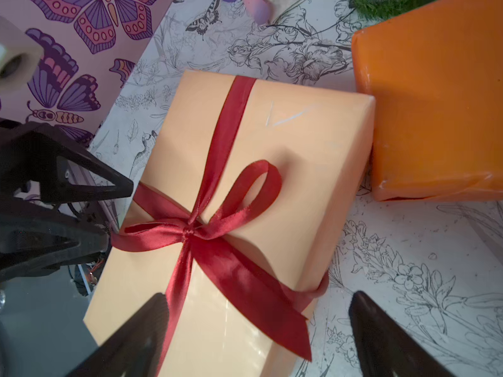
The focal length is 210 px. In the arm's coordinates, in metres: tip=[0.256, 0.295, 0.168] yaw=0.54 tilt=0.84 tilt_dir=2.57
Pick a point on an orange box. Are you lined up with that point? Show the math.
Orange box: at (457, 107)
Where the gripper would land if lowered straight down: (276, 295)
Error right in the image: about 0.112 m
Error up in the image: about 0.111 m
Image right, in the arm's axes = (cos(yaw), sin(yaw)) = (cos(0.54), sin(0.54)) = (0.858, 0.514)
Image up, in the arm's axes = (-sin(yaw), cos(yaw)) = (-0.514, 0.858)
Move = error right * image right + error up * image up = 0.112 * (0.858, 0.514) + 0.111 * (-0.514, 0.858) = (0.039, 0.153) m
Target = tip + move = (0.256, 0.295) + (0.039, 0.153) = (0.295, 0.448) m
Length of the move = sqrt(0.039^2 + 0.153^2) = 0.158 m
Lined up (within 0.02 m)? 0.158 >= 0.02, so no
